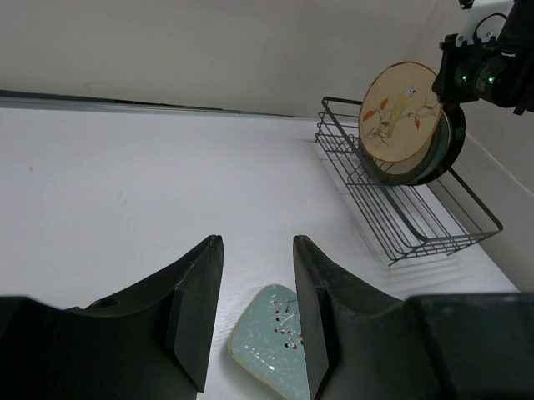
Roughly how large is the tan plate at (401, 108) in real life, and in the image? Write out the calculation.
True span ≈ 19.4 cm
Edge pixels: (381, 160), (419, 64)
Span in pixels = √((419 − 381)² + (160 − 64)²) = 103 px
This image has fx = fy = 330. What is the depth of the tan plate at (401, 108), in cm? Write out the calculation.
Distance = focal length × true span ÷ span in pixels = 330 × 19.4 ÷ 103 = 62.2 cm
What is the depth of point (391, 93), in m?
0.664
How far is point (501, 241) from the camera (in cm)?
76.7
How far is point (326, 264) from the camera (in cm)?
10.4
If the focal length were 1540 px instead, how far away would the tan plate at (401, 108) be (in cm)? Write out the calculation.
Distance = focal length × true span ÷ span in pixels = 1540 × 19.4 ÷ 103 = 290.1 cm
